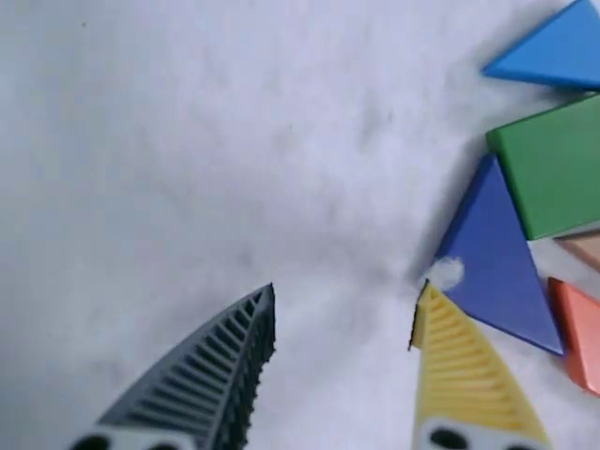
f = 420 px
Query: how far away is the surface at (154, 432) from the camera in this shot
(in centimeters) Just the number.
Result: 7.6
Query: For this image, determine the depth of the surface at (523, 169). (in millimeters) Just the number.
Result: 125
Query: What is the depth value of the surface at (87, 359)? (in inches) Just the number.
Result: 5.8
